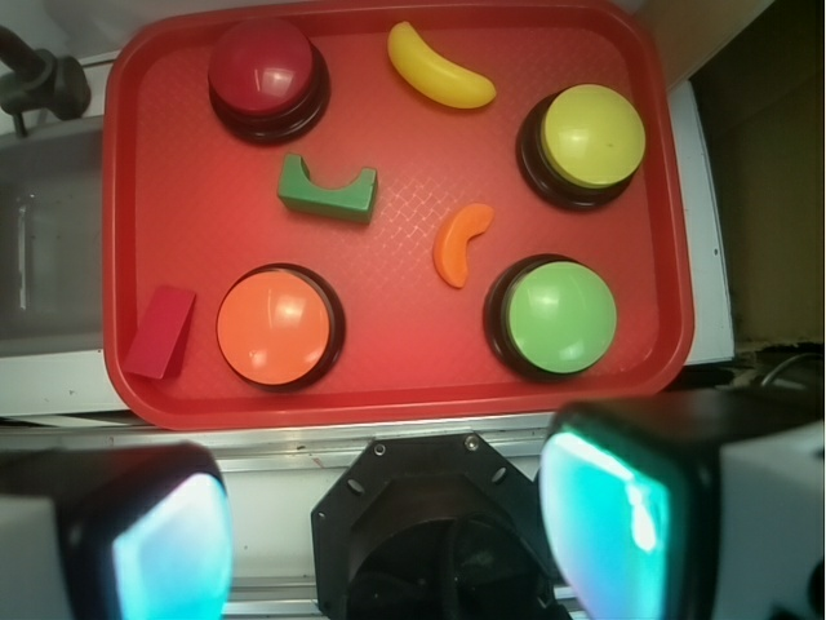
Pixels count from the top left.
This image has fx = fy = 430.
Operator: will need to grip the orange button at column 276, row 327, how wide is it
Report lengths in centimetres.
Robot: About 7.0 centimetres.
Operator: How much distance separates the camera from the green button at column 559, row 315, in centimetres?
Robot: It's roughly 26.1 centimetres from the lens.
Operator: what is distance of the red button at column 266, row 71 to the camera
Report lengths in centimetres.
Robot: I'd say 27.1 centimetres.
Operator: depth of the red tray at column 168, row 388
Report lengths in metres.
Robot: That's 0.292 metres.
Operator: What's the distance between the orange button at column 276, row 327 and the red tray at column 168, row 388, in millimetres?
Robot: Just about 100 millimetres.
